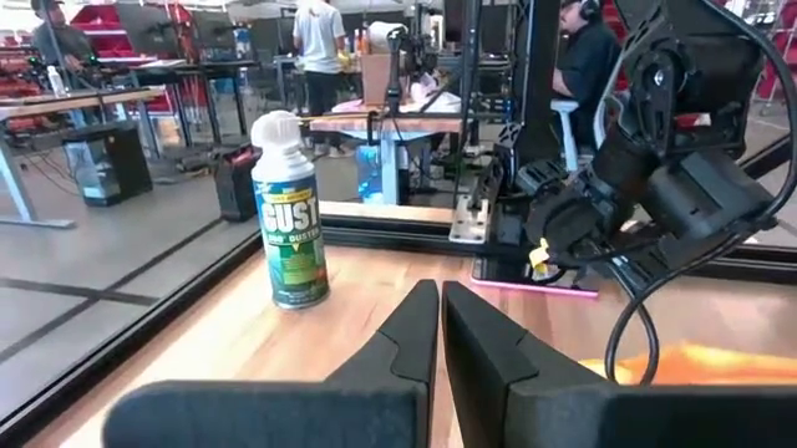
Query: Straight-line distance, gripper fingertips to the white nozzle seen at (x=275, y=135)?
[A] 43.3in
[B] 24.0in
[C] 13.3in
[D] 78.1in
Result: C
